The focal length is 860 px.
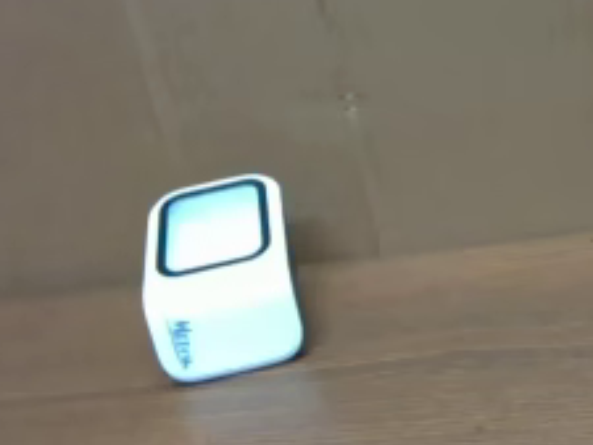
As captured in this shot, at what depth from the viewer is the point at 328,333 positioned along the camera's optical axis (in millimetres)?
567

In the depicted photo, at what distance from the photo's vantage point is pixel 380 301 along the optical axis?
58.9 centimetres

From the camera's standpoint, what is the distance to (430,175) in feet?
2.087

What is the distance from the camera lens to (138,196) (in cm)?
71.6

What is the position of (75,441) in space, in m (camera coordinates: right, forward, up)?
(-0.126, 0.521, -0.128)

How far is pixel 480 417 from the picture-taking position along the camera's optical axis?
0.431 meters

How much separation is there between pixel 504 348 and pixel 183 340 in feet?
0.640

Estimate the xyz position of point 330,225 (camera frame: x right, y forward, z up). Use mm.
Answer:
(29, 677, -2)

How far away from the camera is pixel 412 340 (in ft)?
1.725

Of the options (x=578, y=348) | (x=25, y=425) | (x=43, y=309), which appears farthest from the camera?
(x=43, y=309)

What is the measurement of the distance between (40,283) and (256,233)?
0.946 feet

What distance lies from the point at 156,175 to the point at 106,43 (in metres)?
0.104

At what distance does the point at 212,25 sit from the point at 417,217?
20.4cm

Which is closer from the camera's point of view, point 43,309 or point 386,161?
point 386,161

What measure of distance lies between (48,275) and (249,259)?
0.289 m

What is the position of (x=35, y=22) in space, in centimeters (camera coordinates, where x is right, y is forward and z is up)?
(-18.7, 68.4, 14.6)

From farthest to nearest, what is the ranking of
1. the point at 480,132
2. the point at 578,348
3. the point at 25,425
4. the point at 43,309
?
the point at 43,309
the point at 480,132
the point at 25,425
the point at 578,348

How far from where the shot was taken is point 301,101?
64.5 cm

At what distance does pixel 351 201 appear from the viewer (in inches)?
26.13

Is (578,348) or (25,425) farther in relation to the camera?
(25,425)

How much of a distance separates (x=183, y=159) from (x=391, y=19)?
0.652 ft

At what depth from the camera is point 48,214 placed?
747 millimetres

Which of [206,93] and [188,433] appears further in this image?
[206,93]
